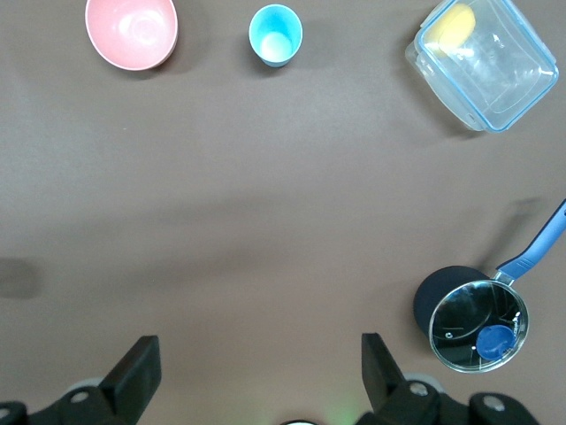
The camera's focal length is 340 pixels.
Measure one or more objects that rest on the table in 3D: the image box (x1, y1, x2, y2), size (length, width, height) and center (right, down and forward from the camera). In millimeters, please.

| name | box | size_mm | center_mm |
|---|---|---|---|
| blue cup | [249, 4, 302, 67] | [77, 77, 55] | [-12, -273, 534] |

